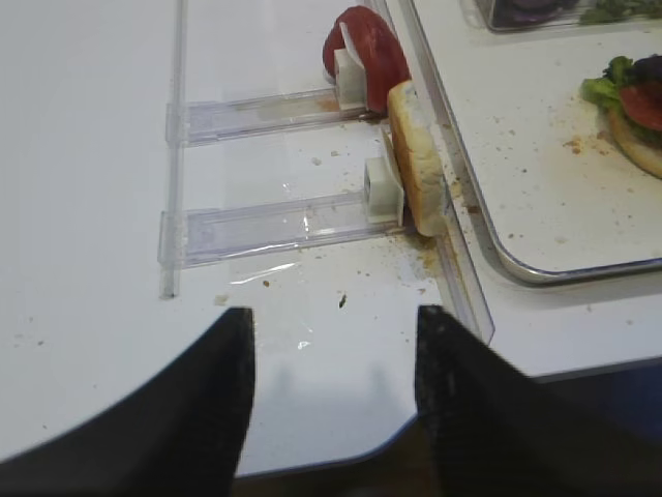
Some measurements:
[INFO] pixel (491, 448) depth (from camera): 7.1 centimeters.
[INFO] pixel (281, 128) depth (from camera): 37.8 centimeters.
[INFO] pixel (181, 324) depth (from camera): 29.7 centimeters.
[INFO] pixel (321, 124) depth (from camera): 37.8 centimeters.
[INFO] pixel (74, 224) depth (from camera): 34.0 centimeters.
